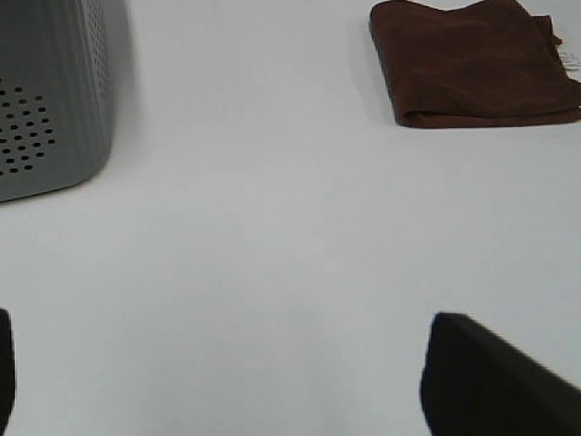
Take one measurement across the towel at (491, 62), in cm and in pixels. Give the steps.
Real span ≈ 16.5 cm
Endpoints: (381, 65), (560, 61)
Span in the image = √((560 - 381)² + (65 - 61)²) = 179 px
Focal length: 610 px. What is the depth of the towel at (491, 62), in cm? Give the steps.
Depth = focal length × real span / span in the image = 610 × 16.5 / 179 = 56.2 cm
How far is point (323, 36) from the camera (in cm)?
61.6
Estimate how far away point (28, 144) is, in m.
0.430
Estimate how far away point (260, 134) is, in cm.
52.4
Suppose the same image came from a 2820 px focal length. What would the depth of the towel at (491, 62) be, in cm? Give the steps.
Depth = focal length × real span / span in the image = 2820 × 16.5 / 179 = 259.9 cm
